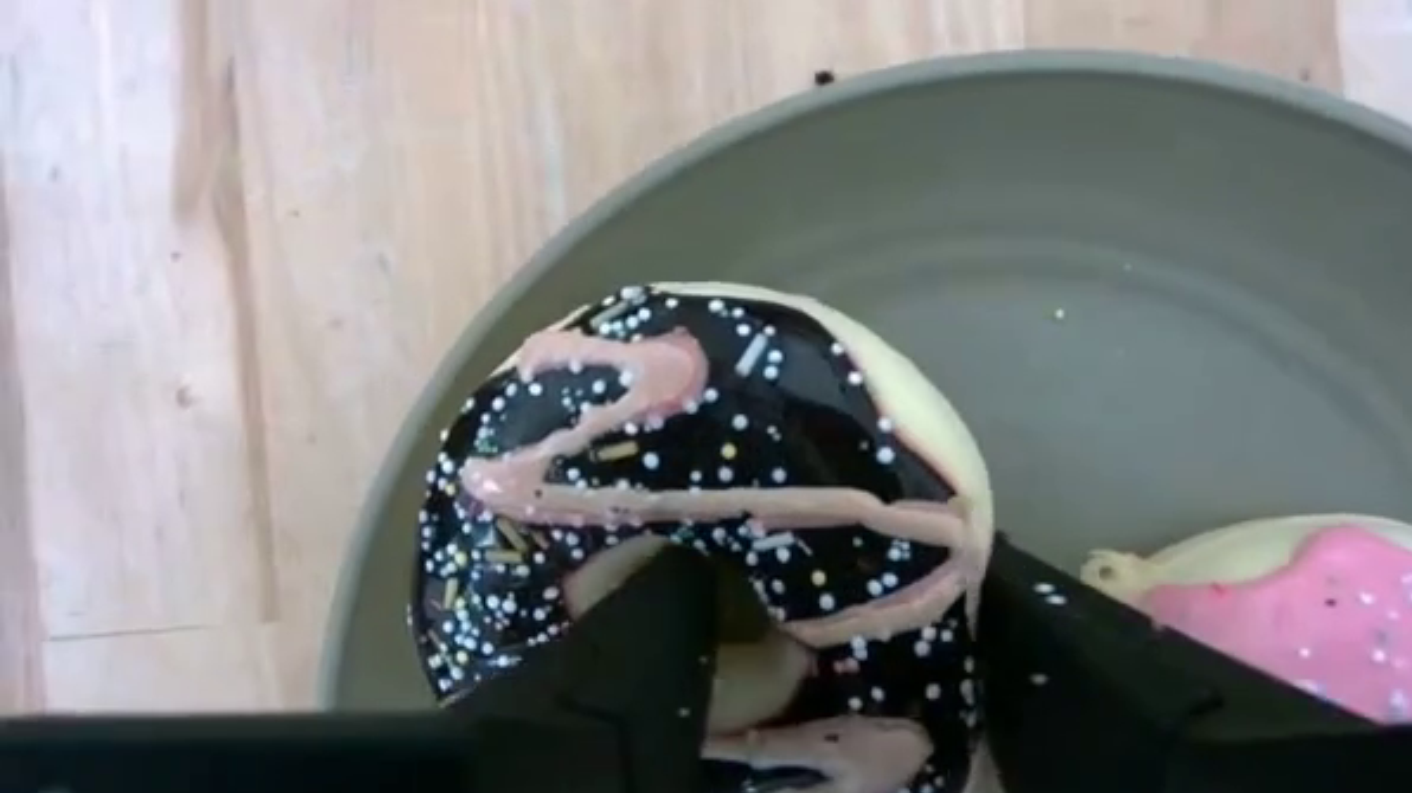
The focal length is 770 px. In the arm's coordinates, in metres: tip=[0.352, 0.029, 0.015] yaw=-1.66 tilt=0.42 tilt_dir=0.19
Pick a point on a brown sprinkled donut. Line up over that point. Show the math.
Brown sprinkled donut: pixel (709, 510)
Where the gripper would land: (837, 559)
Error right in the image ≈ -0.014 m
Error up in the image ≈ 0.008 m
Image right, in the arm's axes = (cos(yaw), sin(yaw)) = (cos(-1.66), sin(-1.66)) = (-0.089, -0.996)
Image up, in the arm's axes = (-sin(yaw), cos(yaw)) = (0.996, -0.089)
Move = error right × image right + error up × image up = -0.014 × (-0.089, -0.996) + 0.008 × (0.996, -0.089) = (0.009, 0.013) m
Goal = tip + move = (0.352, 0.029) + (0.009, 0.013) = (0.361, 0.042) m
Distance to move = √(0.009² + 0.013²) = 0.016 m
Lined up to begin with (within 0.02 m)? 0.016 < 0.02, so yes
